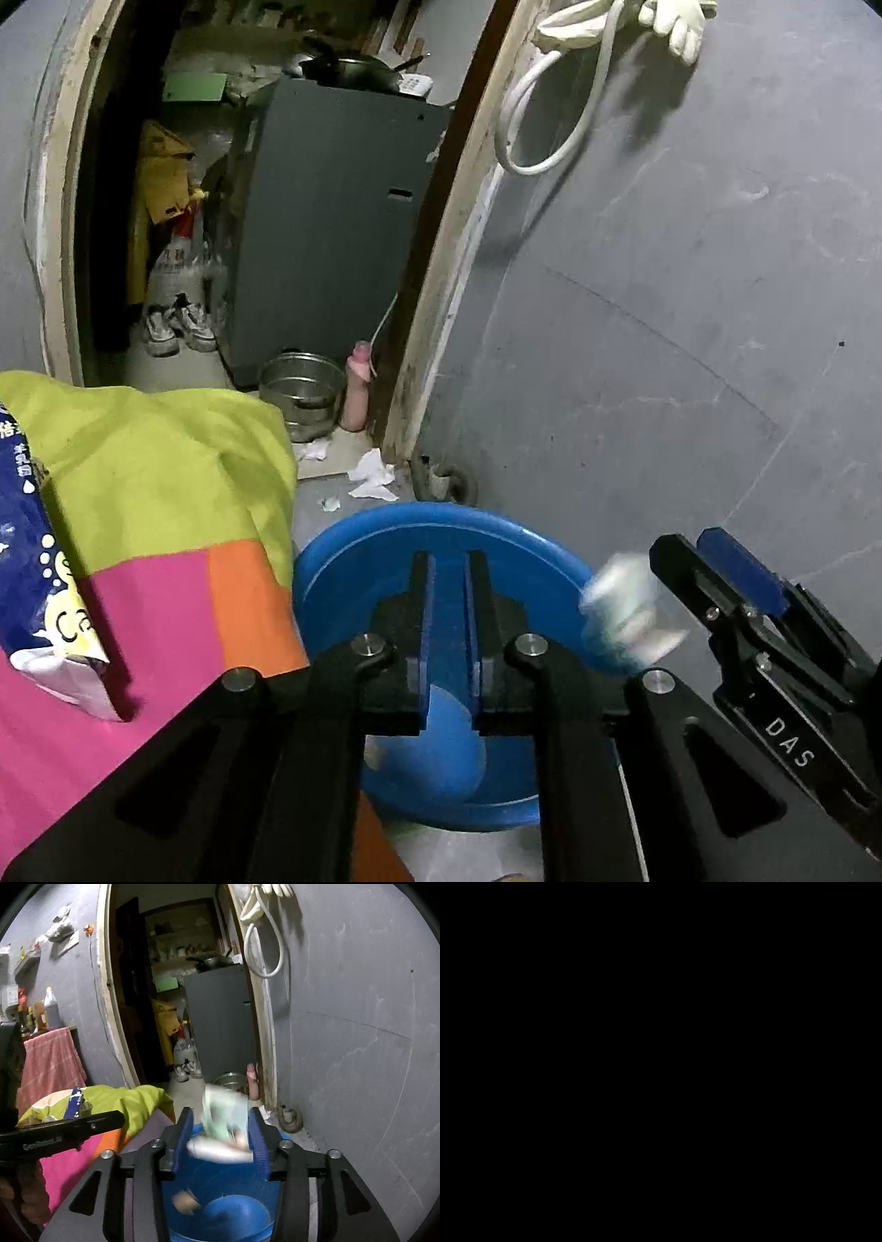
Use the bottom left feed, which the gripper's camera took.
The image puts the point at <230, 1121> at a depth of 0.11m.
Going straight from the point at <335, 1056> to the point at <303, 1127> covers 0.47m.
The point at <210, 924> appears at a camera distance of 1.50m.
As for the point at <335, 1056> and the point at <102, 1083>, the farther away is the point at <102, 1083>.
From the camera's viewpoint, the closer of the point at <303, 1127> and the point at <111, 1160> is the point at <111, 1160>.
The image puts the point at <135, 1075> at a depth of 0.81m.
